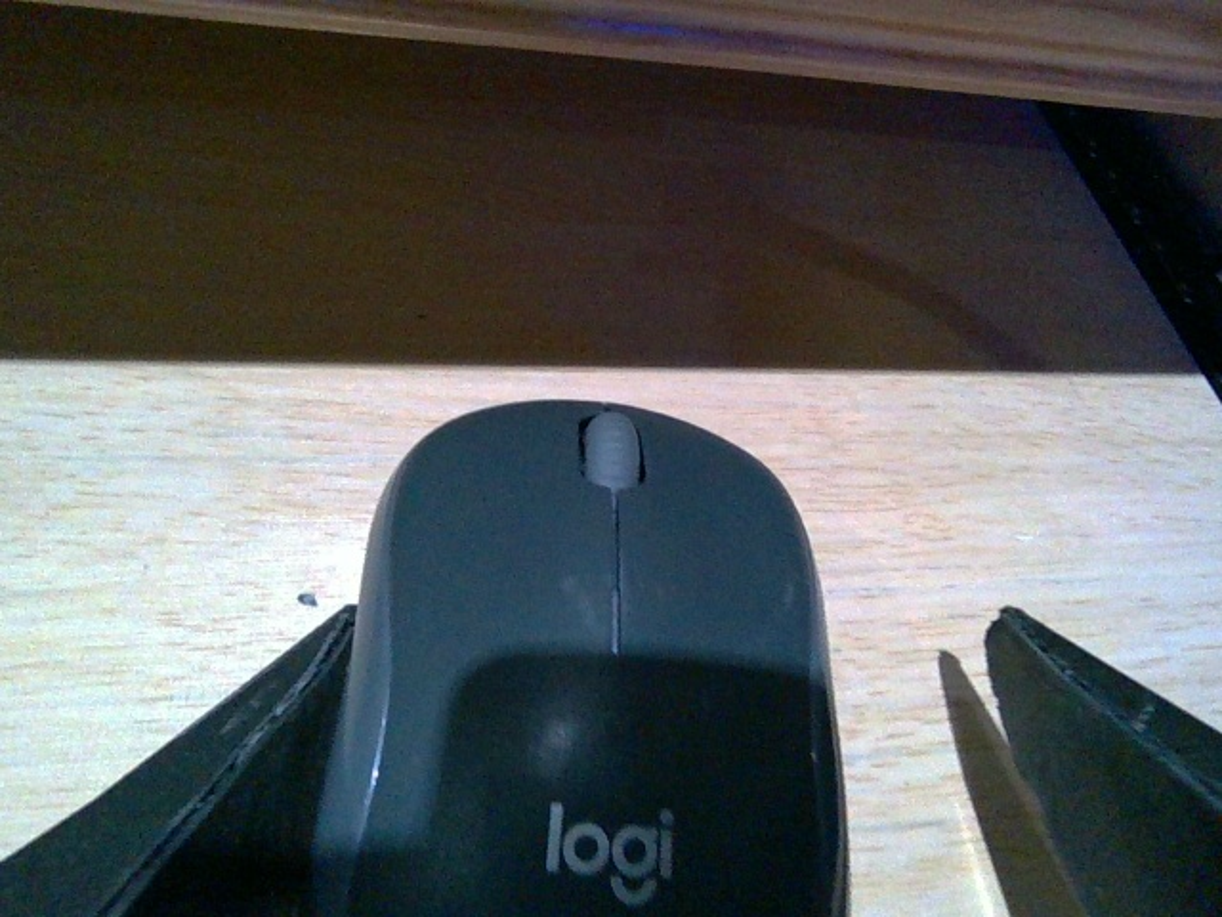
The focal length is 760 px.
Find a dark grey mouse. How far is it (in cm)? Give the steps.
Position in the image: (590, 652)
Opposite edges: (354, 658), (827, 658)
Span in pixels = 827 - 354 = 473 px
Physical span: about 5.2 cm
Depth = focal length * physical span / span in pixels = 760 * 5.2 / 473 = 8.4 cm
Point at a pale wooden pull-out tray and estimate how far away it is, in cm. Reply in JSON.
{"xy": [170, 478], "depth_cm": 11.3}
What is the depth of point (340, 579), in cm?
10.9
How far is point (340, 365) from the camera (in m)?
0.13
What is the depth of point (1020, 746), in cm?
9.4
